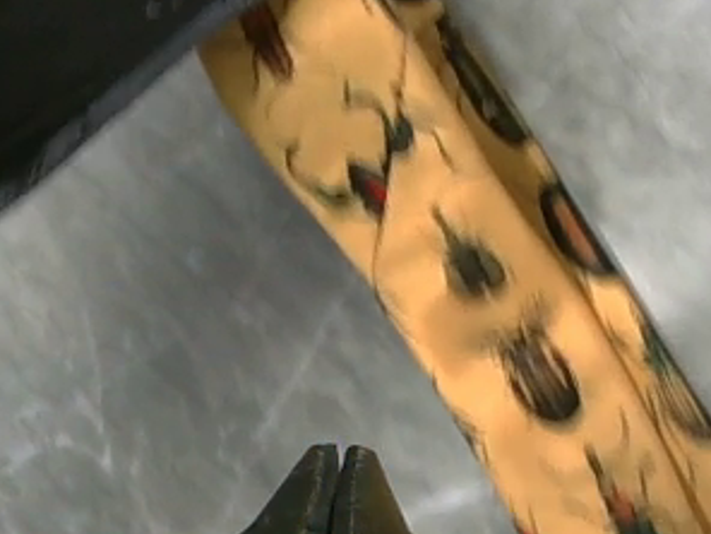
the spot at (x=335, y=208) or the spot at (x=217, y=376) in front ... the spot at (x=335, y=208)
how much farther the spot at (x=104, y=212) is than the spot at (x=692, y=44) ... 0.090 m
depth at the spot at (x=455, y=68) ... 0.178 m
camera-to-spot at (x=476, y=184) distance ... 0.167 m
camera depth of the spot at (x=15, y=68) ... 0.137 m
